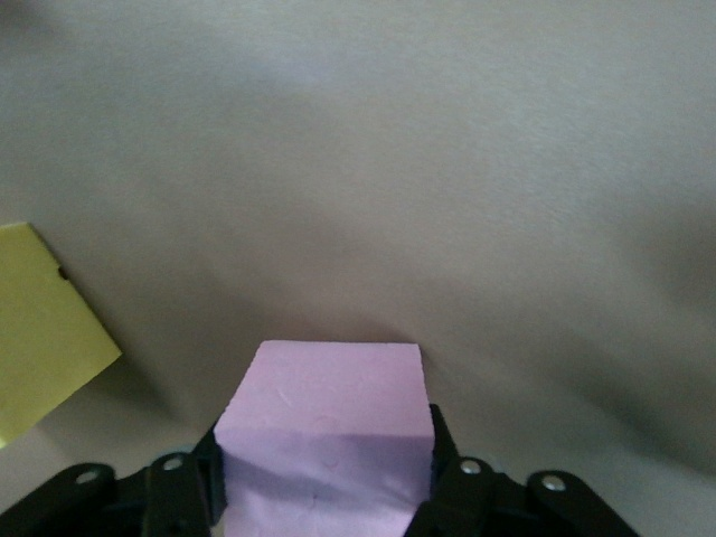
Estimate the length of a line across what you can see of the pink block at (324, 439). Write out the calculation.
Physical span ≈ 6.0 cm
Opposite edges: (217, 439), (433, 439)
Span in the image = 433 - 217 = 216 px
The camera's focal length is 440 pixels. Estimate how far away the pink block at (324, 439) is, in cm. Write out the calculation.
Distance = focal length · physical span / span in the image = 440 · 6.0 / 216 = 12.2 cm
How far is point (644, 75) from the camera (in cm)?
14.2
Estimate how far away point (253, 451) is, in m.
0.120
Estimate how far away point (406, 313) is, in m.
0.167
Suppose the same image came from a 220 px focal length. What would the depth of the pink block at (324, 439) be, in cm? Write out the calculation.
Distance = focal length · physical span / span in the image = 220 · 6.0 / 216 = 6.1 cm
